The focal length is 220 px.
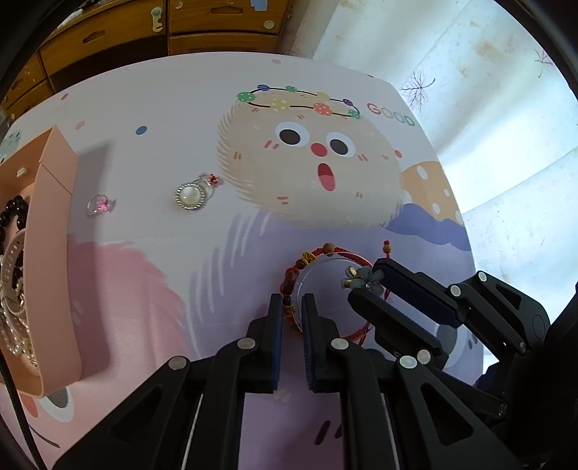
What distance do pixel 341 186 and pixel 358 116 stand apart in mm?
107

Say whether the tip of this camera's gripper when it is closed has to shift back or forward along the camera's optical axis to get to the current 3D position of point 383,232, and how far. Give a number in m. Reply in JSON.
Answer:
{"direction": "forward", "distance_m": 0.038}

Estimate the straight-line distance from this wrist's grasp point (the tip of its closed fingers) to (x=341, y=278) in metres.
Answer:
0.040

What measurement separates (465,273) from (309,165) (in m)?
0.205

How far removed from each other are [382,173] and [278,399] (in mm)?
203

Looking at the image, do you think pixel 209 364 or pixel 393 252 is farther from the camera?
pixel 393 252

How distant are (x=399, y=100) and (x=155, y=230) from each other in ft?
1.155

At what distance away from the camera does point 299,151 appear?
0.169 metres

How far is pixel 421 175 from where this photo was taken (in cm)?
20.7

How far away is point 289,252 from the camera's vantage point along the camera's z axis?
144mm

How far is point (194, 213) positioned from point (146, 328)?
80 mm

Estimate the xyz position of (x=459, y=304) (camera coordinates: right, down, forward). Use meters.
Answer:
(0.090, 0.031, 0.089)

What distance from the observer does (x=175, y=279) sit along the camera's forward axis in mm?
120

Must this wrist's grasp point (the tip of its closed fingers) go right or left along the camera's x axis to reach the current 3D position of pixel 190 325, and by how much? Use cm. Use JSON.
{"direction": "left", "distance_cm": 5.7}

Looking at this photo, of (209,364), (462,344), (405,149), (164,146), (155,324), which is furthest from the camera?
(405,149)

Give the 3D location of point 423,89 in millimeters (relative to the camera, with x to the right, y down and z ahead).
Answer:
(195, -224, 215)

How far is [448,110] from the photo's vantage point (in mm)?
189

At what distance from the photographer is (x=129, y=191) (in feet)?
0.410

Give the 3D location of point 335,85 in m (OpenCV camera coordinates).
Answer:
(0.059, -0.196, 0.217)

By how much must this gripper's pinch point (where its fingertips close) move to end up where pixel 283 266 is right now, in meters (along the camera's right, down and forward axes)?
(-0.002, -0.021, 0.010)

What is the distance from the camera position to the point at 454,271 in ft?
0.604

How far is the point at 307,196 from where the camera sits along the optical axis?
0.159 m

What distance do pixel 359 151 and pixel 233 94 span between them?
13.2cm

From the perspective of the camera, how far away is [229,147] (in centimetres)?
15.4

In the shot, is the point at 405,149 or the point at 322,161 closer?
the point at 322,161

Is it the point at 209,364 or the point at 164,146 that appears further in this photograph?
the point at 164,146

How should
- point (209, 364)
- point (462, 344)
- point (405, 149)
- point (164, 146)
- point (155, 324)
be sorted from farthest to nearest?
point (405, 149) > point (462, 344) > point (164, 146) > point (155, 324) > point (209, 364)
